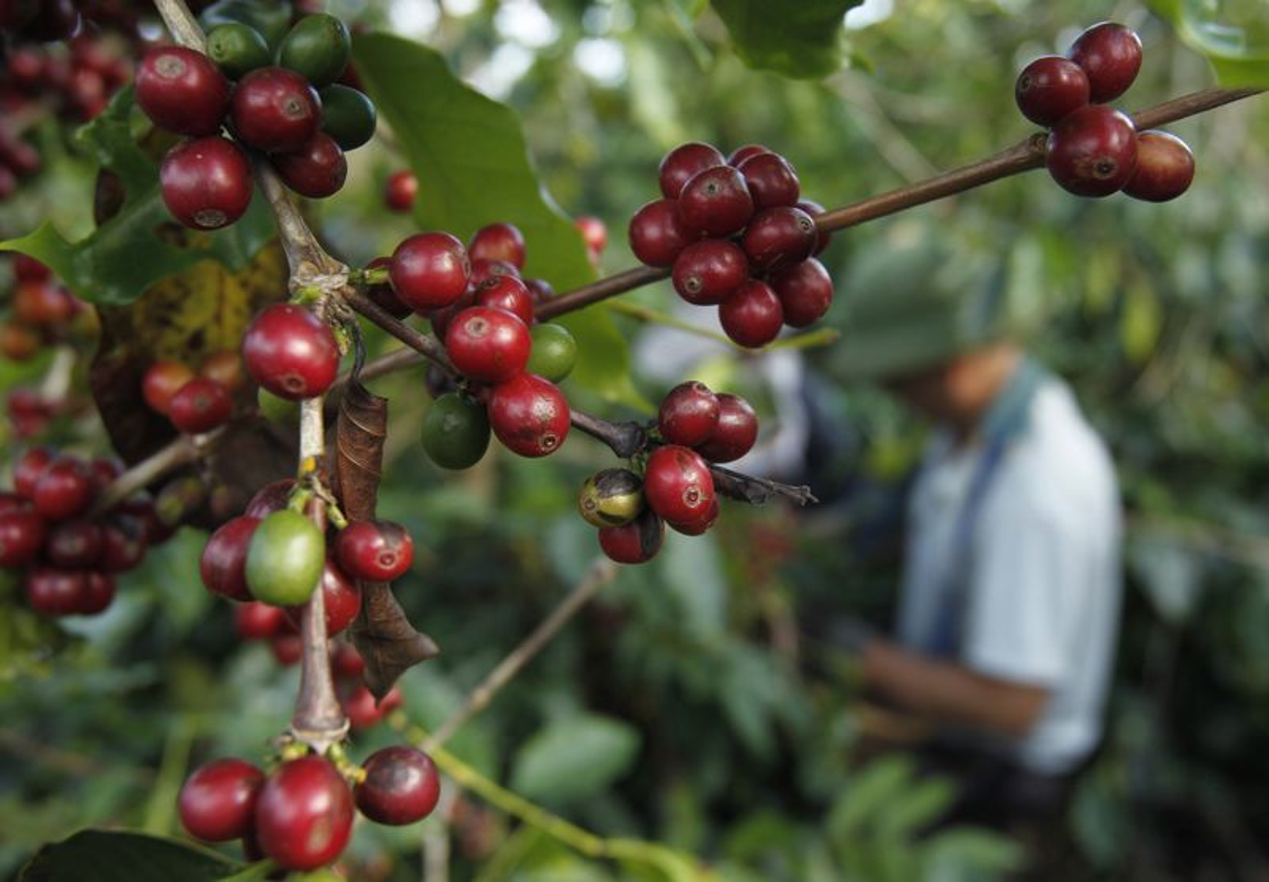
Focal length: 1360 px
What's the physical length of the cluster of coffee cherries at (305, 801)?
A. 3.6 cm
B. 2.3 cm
A
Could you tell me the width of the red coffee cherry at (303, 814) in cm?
1.3 cm
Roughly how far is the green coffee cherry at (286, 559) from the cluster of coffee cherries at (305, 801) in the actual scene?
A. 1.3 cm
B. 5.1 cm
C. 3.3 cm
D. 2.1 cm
C
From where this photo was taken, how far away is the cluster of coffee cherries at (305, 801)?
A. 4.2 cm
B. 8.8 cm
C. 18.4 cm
C
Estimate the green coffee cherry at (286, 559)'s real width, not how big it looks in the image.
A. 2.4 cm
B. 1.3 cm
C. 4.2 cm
B
